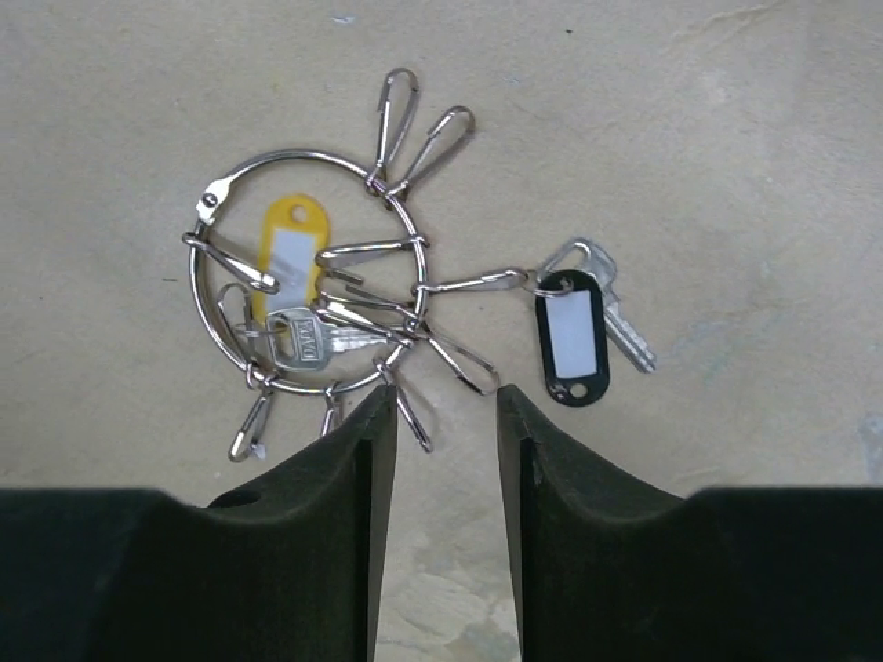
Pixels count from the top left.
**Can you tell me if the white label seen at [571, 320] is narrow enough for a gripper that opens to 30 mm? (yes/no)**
yes

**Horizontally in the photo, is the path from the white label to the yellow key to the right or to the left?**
left

